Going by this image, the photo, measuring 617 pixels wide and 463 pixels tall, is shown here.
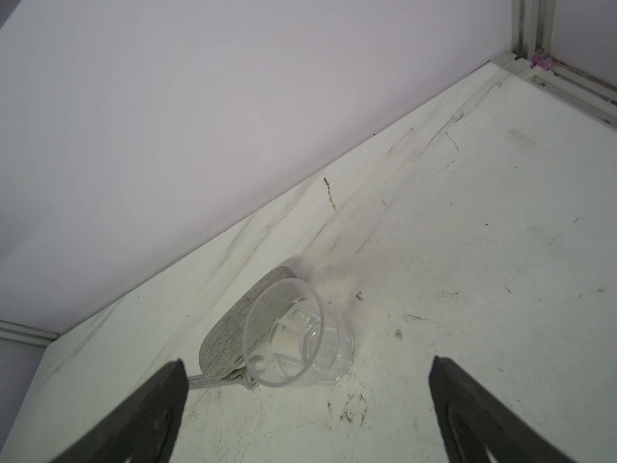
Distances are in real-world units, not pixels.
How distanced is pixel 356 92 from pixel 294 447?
1.357 feet

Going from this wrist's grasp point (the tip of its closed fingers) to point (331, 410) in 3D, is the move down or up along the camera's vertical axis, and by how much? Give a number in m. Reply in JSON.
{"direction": "down", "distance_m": 0.114}

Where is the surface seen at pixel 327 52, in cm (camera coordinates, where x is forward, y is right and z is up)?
(33.3, 2.5, 21.9)

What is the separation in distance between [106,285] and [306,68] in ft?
2.041

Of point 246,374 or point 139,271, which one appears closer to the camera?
point 246,374

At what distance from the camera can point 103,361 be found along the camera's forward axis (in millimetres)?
502

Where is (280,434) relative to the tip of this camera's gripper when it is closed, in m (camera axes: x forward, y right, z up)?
(0.174, -0.026, -0.145)

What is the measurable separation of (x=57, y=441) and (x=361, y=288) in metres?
0.596

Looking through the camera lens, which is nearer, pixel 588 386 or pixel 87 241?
pixel 588 386

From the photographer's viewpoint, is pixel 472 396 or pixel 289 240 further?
pixel 289 240

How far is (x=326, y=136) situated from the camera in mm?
416

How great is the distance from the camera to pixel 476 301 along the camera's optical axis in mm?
239

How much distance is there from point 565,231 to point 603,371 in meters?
0.104

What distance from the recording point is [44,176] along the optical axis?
1.272ft

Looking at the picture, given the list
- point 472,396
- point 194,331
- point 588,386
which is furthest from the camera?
point 194,331

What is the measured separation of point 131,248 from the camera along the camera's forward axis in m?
0.527

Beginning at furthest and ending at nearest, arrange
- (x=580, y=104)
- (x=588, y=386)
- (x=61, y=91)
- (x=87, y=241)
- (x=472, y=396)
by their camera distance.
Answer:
1. (x=87, y=241)
2. (x=61, y=91)
3. (x=580, y=104)
4. (x=588, y=386)
5. (x=472, y=396)

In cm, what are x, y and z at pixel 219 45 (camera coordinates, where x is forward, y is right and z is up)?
(30.8, -10.8, 21.1)

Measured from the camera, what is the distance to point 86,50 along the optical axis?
288 mm

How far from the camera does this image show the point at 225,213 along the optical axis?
0.493m

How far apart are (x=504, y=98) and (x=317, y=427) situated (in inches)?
16.25

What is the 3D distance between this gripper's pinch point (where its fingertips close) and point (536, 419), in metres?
0.201

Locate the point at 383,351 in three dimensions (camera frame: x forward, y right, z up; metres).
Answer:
(0.257, 0.073, -0.109)

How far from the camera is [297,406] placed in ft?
0.903

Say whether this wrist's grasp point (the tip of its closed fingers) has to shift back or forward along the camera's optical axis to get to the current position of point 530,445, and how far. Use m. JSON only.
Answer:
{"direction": "back", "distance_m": 0.035}

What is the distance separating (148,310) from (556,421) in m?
0.581

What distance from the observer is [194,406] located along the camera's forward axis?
342 mm
